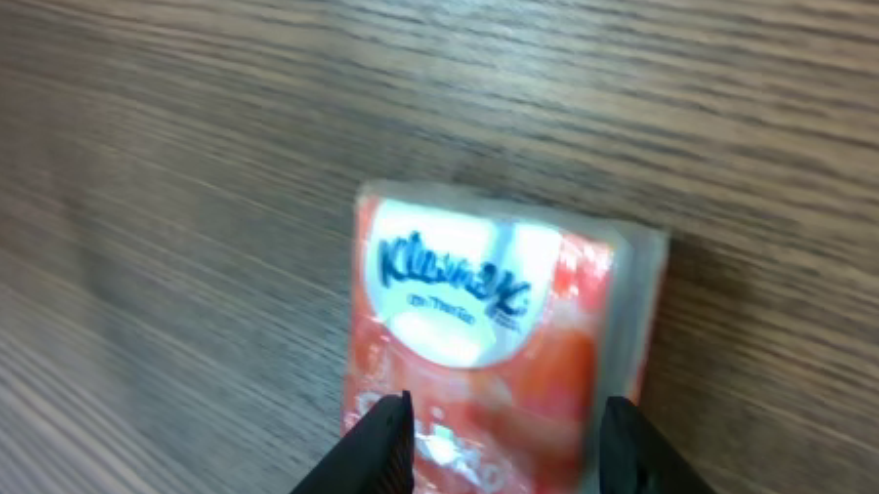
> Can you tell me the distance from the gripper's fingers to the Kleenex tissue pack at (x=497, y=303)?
1.8 cm
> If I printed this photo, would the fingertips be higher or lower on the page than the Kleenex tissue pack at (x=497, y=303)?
lower
